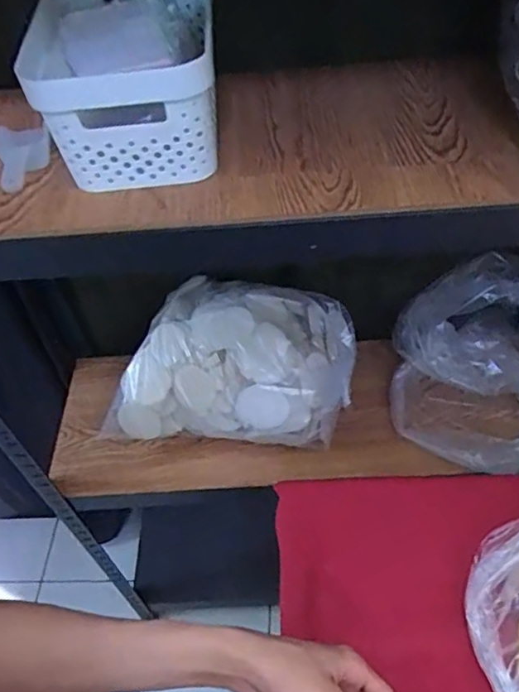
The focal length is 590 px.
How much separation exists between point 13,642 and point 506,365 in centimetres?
74.7

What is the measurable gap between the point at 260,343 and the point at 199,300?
0.131 metres

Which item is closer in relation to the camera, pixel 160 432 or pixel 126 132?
pixel 126 132

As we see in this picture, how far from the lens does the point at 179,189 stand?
60.8 centimetres

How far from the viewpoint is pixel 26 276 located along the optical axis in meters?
0.633

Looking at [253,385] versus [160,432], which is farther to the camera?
[160,432]

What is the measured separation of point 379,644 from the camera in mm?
619

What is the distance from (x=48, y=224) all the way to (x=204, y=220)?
15.5cm

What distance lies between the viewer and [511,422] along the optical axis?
0.981m

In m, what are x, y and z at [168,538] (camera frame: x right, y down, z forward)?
(-0.244, 0.519, 1.583)

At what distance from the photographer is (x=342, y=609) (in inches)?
25.92

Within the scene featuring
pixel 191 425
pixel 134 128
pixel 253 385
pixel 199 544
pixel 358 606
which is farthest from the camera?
pixel 199 544

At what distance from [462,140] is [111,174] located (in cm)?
36.8

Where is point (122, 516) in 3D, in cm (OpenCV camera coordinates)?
(-35.7, 45.0, 155.6)

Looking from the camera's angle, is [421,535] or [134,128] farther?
[421,535]

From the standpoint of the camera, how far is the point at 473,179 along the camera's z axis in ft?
1.892

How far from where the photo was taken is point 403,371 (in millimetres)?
980

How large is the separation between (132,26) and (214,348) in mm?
410

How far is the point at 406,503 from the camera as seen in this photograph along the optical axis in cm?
69.1

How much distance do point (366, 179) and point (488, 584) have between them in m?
0.413

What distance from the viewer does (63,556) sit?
1629 mm

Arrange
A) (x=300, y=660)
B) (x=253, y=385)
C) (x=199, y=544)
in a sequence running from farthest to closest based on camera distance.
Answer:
1. (x=199, y=544)
2. (x=253, y=385)
3. (x=300, y=660)

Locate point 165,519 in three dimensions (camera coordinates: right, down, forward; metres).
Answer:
(-0.249, 0.465, 1.579)
